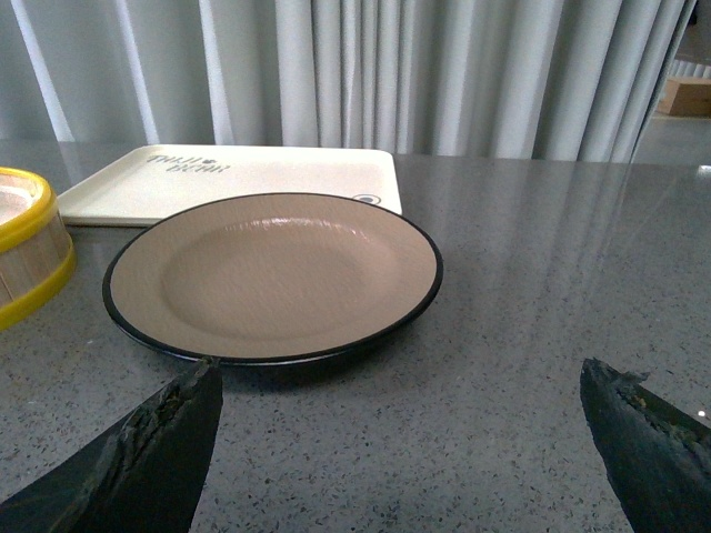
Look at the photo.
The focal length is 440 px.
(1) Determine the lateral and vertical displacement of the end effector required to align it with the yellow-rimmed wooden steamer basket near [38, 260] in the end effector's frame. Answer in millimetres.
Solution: It's 245 mm to the left and 86 mm down.
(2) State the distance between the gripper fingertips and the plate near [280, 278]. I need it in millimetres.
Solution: Around 240 mm, I'd say.
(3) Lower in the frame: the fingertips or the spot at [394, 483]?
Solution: The spot at [394, 483] is lower in the frame.
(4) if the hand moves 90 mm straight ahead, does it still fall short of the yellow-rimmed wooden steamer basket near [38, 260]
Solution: Yes
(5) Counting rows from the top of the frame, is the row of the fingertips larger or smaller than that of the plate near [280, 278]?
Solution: The row number is larger for the fingertips.
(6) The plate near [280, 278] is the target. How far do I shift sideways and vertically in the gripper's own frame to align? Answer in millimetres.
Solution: In the end effector's frame, pointing the fingers straight at the plate near [280, 278] calls for a shift of 65 mm to the left and 100 mm down.
